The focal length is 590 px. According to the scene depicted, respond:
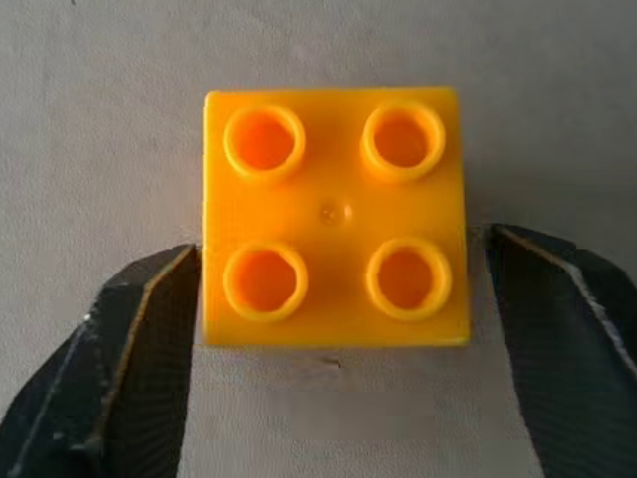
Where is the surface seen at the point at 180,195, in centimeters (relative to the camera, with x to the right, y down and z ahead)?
(-2.6, -0.8, 10.9)

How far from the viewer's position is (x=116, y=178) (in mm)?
109

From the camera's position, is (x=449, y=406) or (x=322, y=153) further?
(x=449, y=406)

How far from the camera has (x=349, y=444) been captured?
10.4 centimetres

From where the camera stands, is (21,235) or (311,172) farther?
(21,235)

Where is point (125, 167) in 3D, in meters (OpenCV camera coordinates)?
(-0.036, -0.014, 0.109)

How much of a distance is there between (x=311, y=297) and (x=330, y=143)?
0.069 feet

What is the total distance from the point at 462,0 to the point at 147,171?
0.222 ft

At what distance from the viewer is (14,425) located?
2.42 inches

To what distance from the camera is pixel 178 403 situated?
0.091 m

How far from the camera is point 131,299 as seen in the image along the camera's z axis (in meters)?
0.081

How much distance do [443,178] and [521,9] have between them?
52mm

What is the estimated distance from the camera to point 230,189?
8.0 centimetres

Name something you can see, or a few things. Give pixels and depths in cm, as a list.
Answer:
- yellow cube [333, 218]: 8.0 cm

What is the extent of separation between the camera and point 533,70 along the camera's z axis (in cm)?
11.0

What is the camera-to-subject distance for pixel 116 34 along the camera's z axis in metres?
0.111

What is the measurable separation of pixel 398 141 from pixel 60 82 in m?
0.069
